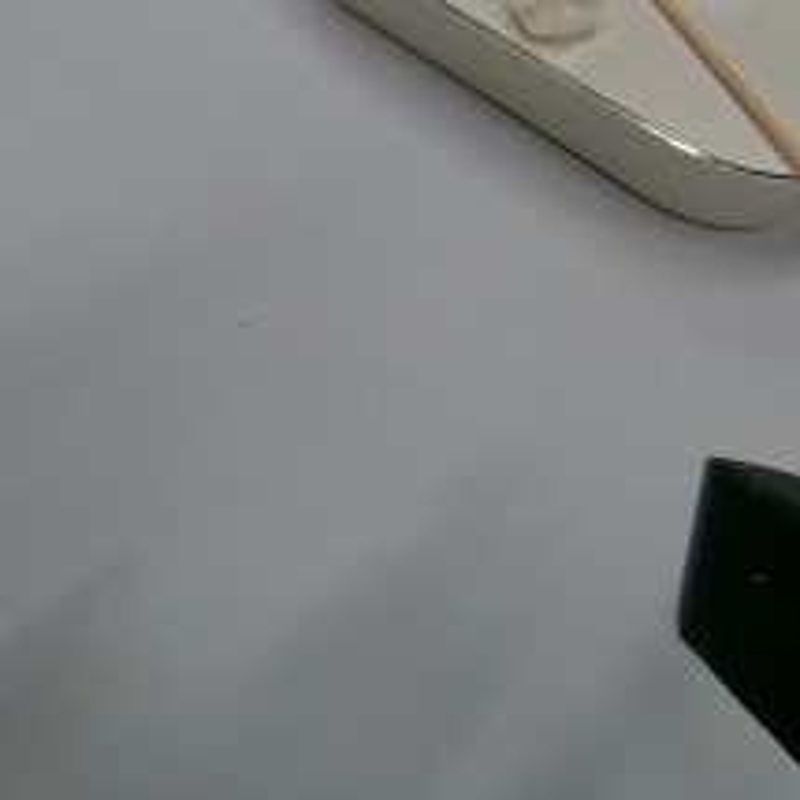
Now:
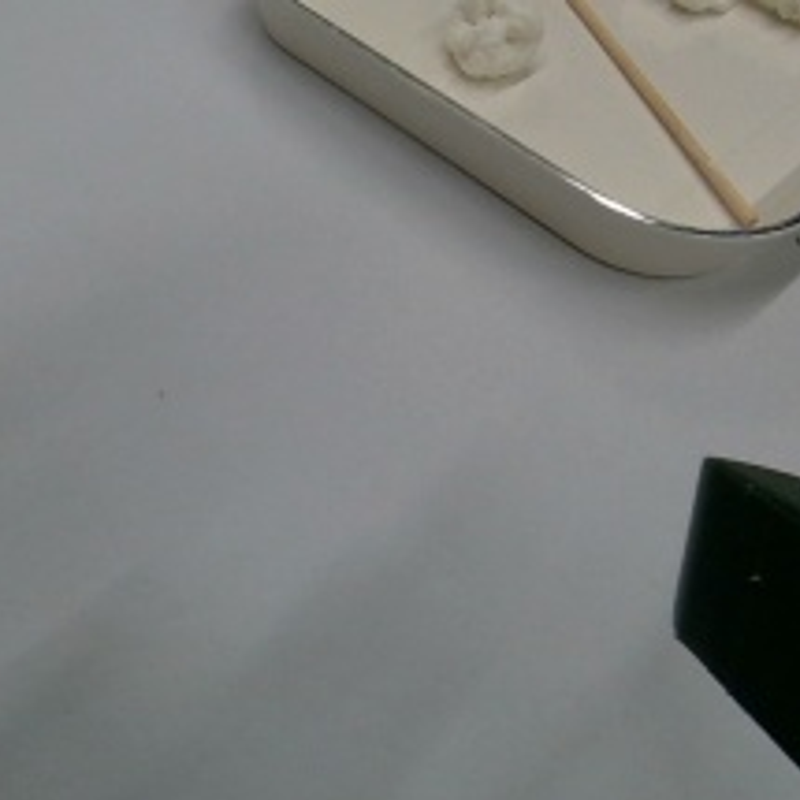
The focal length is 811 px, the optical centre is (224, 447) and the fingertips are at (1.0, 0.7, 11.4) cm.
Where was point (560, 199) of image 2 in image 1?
[624, 141]
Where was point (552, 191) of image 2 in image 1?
[617, 134]
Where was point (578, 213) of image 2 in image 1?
[643, 157]
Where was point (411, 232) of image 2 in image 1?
[477, 179]
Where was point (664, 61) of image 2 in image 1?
[721, 29]
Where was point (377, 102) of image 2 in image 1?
[445, 54]
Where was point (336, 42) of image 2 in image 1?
out of view
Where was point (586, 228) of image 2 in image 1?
[650, 174]
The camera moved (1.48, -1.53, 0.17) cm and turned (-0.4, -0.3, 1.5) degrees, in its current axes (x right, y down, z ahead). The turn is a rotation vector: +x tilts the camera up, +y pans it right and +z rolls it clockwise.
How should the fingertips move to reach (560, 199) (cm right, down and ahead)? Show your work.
Same point in image 1: (624, 141)
Lens distortion: small
Corrected for the turn = (624, 141) rotated by (0.4, 0.3, -1.5) degrees = (622, 123)
Shift in y = 123 - 199 = -76 px
Pixels from centre = 123 - 447 = -324 px
Depth = (focal length × move down - pixels from centre × move ahead) / shift = (811 × (-1.53) - (-324) × 0.17) / (-76) = (-1240.83 - (-55.08)) / (-76) = -1185.75 / (-76) = 15.6 cm
Right of the camera = (x - centre x) × depth / focal length = (560 - 224) × 15.6 / 811 = 6.5 cm
Down from the camera = (y - centre y) × depth / focal length = (199 - 447) × 15.6 / 811 = -4.8 cm
From the fingertips = (right, down, depth) - fingertips = (6.5, -4.8, 15.6) - (1.0, 0.7, 11.4) = (5.5, -5.5, 4.2) cm
If I closed now, would that point be between the fingertips? no
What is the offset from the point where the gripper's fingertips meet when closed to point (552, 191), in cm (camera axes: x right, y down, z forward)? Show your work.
Same point in image 1: (617, 134)
Lens distortion: small
Corrected for the turn = (617, 134) rotated by (0.4, 0.3, -1.5) degrees = (615, 116)
Shift in y = 116 - 191 = -75 px
Pixels from centre = 116 - 447 = -331 px
Depth = (focal length × move down - pixels from centre × move ahead) / shift = (811 × (-1.53) - (-331) × 0.17) / (-75) = (-1240.83 - (-56.27)) / (-75) = -1184.56 / (-75) = 15.8 cm
Right of the camera = (x - centre x) × depth / focal length = (552 - 224) × 15.8 / 811 = 6.4 cm
Down from the camera = (y - centre y) × depth / focal length = (191 - 447) × 15.8 / 811 = -5.0 cm
From the fingertips = (right, down, depth) - fingertips = (6.4, -5.0, 15.8) - (1.0, 0.7, 11.4) = (5.4, -5.7, 4.4) cm
If I closed now, would that point be between the fingertips? no
